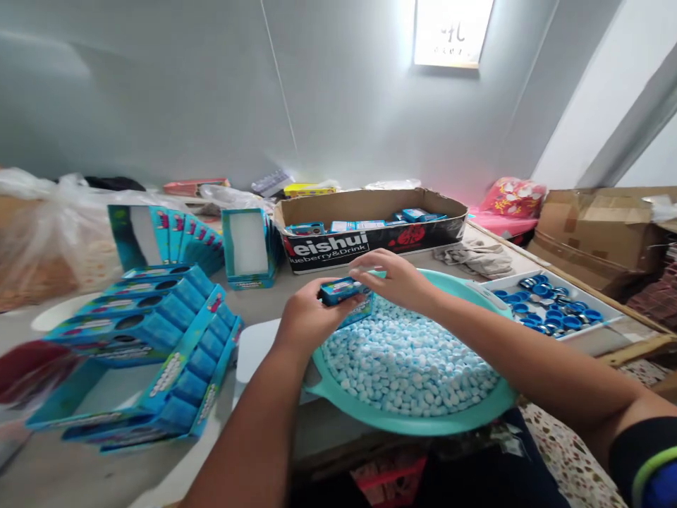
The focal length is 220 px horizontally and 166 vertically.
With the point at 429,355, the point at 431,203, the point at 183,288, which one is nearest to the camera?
the point at 429,355

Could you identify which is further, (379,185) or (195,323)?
(379,185)

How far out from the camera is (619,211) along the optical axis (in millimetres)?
788

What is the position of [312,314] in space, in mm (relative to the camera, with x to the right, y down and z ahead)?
(-29, 97, 288)

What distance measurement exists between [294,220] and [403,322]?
54.5 cm

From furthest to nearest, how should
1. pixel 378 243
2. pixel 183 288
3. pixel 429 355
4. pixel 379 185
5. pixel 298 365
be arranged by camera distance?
pixel 379 185, pixel 378 243, pixel 183 288, pixel 429 355, pixel 298 365

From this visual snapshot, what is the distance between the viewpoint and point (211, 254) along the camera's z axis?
660mm

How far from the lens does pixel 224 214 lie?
0.609m

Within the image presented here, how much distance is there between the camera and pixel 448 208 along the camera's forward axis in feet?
2.100

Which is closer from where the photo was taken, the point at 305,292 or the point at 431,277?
the point at 305,292

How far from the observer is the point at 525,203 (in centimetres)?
113.6

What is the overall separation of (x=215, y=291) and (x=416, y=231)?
1.441 ft

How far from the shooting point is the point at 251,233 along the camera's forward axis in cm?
64.0

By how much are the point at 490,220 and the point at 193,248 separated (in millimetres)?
1450

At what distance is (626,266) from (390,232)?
4.139 feet

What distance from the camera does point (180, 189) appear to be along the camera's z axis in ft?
3.522

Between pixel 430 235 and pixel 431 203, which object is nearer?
pixel 430 235

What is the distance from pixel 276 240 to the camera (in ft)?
2.055

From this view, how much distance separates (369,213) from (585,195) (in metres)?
1.087

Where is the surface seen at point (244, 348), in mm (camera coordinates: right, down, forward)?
(-149, 209, 416)

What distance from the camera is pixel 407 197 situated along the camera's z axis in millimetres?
815

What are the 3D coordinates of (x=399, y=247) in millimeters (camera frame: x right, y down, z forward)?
(171, -23, 597)

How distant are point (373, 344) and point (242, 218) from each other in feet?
1.674
